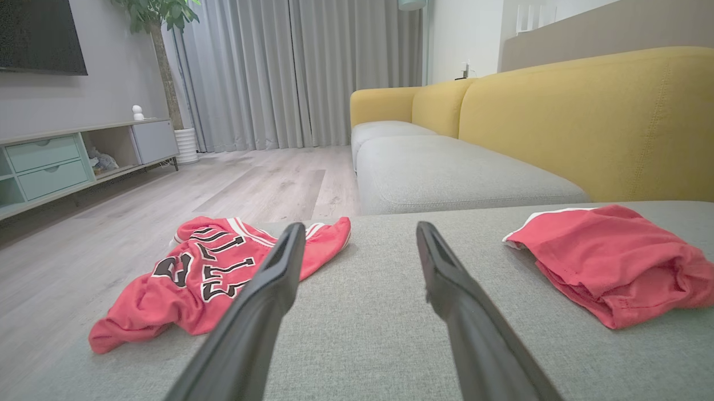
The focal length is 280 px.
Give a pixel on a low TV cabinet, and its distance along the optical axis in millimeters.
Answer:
[58,158], 1588 millimeters

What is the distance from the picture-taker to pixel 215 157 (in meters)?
3.39

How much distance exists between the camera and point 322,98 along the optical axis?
11.984 feet

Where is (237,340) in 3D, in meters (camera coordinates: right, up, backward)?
(-0.026, -0.031, -0.060)

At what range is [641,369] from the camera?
19.2 centimetres

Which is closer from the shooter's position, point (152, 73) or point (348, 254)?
point (348, 254)

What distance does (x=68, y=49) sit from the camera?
1914 mm

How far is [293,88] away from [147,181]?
200.7 centimetres

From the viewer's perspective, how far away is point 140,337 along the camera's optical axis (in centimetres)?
23.9

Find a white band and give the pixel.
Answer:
[534,215]

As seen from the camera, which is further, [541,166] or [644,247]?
[541,166]

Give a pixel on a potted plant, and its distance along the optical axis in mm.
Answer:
(165, 65), 2816 mm

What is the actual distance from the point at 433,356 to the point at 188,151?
135.98 inches

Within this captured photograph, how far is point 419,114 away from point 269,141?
215.6cm

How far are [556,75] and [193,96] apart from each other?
12.905 feet

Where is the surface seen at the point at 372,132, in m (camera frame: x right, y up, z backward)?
(0.113, 0.485, -1.991)

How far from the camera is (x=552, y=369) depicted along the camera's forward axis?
19.9 cm

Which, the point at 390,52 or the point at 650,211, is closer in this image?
the point at 650,211

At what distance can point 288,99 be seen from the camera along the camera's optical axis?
3639 millimetres

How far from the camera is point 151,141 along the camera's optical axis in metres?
2.39
